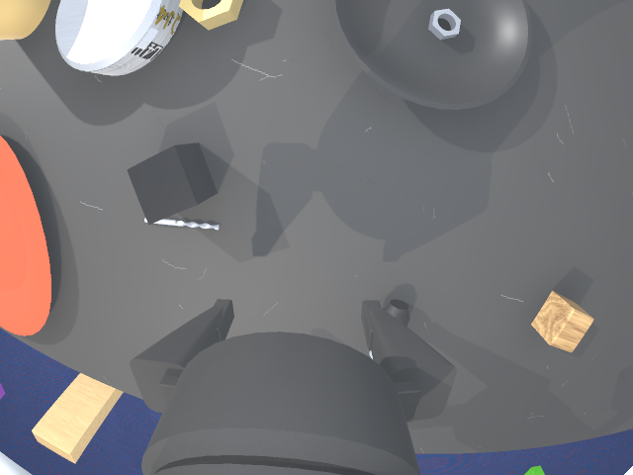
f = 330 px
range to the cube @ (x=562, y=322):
18.2 centimetres
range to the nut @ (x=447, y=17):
14.7 centimetres
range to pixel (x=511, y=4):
13.3 centimetres
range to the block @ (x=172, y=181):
15.8 centimetres
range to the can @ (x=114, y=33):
13.1 centimetres
